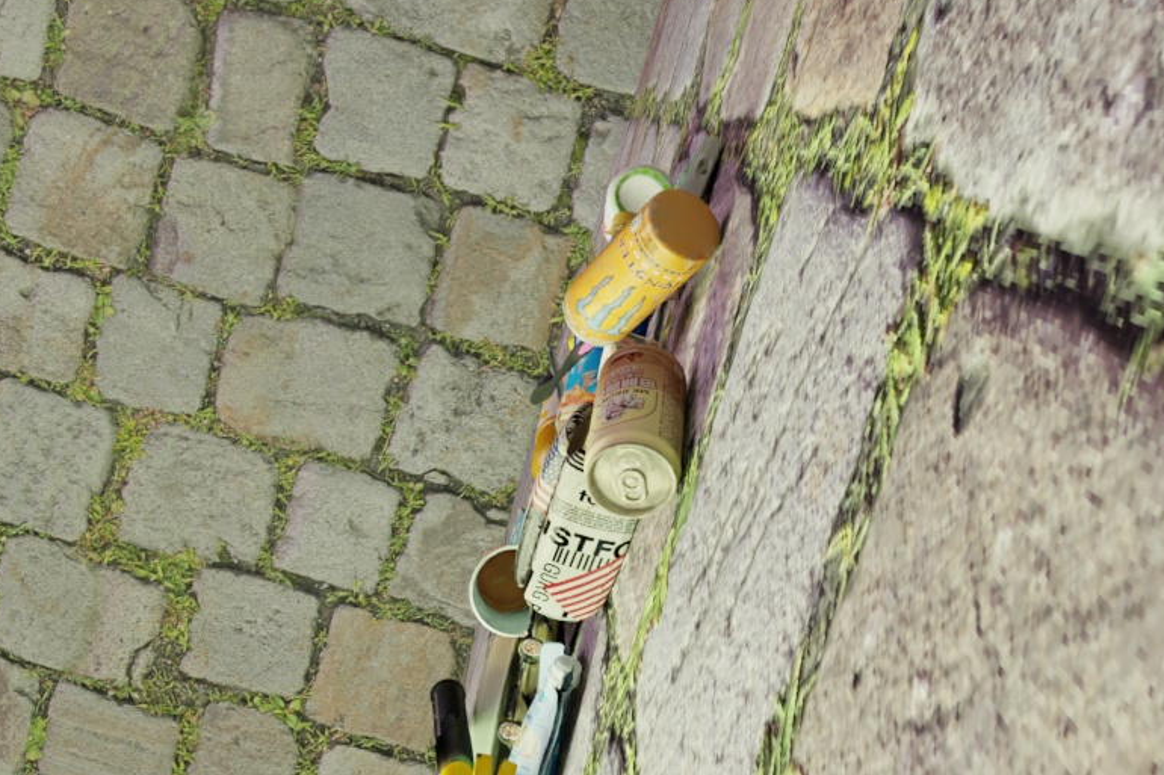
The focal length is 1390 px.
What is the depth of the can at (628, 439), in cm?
86.1
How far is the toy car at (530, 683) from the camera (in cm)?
114.9
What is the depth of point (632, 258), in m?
0.970
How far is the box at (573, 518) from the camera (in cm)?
100.1
